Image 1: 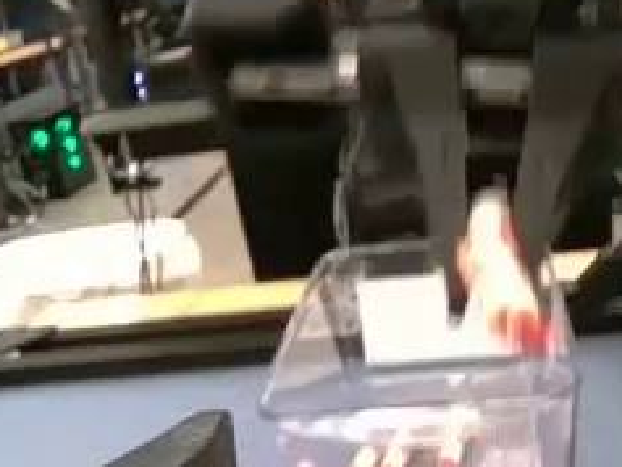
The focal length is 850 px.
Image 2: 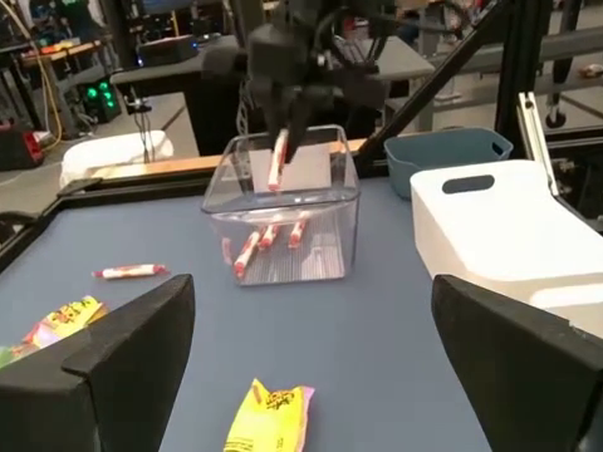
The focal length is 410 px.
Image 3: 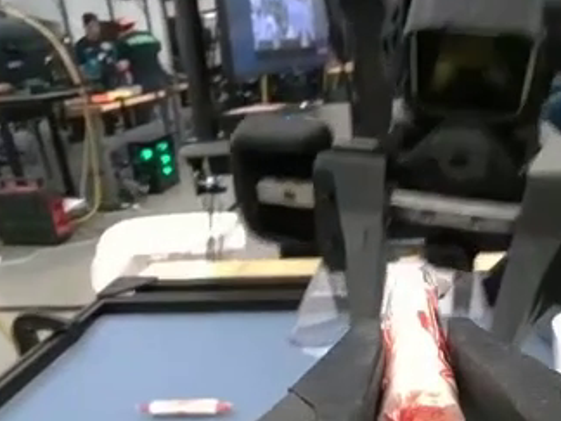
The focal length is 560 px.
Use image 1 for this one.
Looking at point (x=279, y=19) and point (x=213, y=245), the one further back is point (x=213, y=245).
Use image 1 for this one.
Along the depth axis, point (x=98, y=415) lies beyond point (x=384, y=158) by 37.5 centimetres.
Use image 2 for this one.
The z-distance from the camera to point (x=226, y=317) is 40.3 centimetres.
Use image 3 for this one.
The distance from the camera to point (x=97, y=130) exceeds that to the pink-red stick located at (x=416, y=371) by 470.1 centimetres.
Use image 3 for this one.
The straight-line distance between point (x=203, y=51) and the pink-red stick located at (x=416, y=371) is 116.2 centimetres.
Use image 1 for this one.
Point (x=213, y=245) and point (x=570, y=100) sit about 330.3 centimetres from each other.
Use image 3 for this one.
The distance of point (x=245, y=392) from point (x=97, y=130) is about 453.4 centimetres.
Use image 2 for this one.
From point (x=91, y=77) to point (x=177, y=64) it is 423.0 centimetres.
